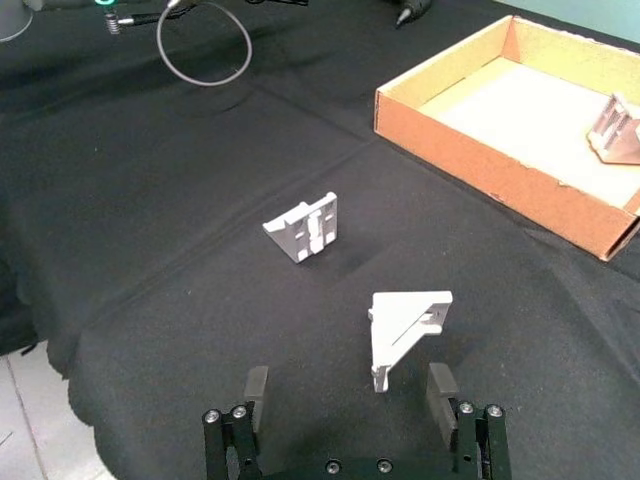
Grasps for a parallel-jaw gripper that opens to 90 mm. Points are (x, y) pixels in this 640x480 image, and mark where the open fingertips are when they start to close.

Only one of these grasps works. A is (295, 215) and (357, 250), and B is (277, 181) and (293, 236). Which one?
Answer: A

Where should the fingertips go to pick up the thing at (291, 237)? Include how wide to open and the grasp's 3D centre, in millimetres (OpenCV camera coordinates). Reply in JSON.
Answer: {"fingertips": [[271, 202], [329, 265]], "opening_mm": 67, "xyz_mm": [-13, -6, 258]}

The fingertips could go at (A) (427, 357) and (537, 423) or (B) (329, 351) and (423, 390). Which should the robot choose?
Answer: B

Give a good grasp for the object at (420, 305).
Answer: [[345, 325], [431, 360]]

